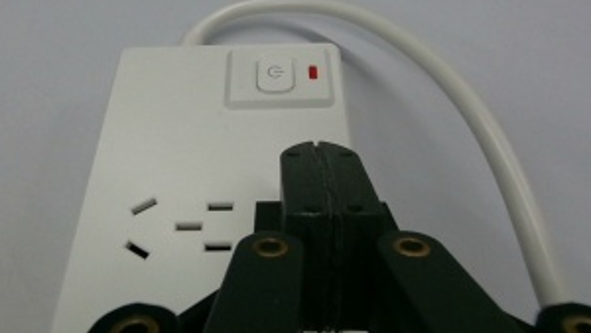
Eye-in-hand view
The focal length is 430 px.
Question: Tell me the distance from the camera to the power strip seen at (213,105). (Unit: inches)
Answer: Depth: 5.9 in.

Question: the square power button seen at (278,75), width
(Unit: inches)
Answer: Approximately 1.5 in.

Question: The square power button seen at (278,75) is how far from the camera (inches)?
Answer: Estimated at 6.1 in.

